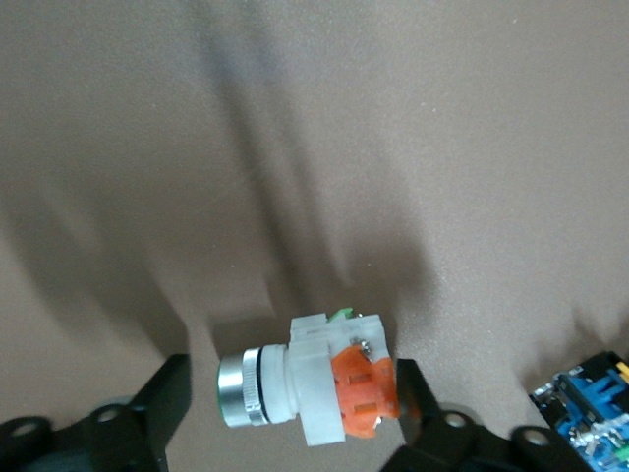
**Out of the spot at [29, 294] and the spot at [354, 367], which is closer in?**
the spot at [354, 367]

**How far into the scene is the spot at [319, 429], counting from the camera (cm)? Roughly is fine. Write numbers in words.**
thirteen centimetres

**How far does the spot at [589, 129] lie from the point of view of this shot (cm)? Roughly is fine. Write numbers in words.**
thirteen centimetres

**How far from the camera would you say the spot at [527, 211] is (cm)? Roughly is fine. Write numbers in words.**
fourteen centimetres

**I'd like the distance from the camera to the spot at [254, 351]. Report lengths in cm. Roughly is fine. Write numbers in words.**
fourteen centimetres

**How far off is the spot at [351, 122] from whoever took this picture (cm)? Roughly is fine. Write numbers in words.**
thirteen centimetres

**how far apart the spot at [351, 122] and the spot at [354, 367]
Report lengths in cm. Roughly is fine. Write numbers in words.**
eight centimetres

